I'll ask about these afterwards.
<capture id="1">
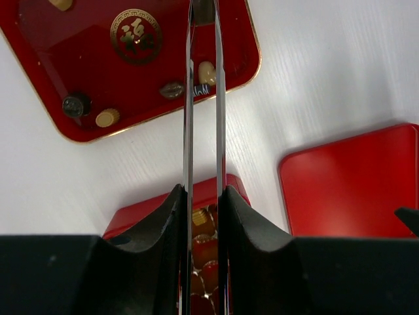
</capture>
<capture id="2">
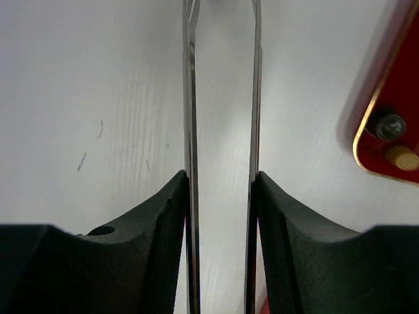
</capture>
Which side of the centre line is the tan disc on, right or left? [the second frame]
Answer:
right
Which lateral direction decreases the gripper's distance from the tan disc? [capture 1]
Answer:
left
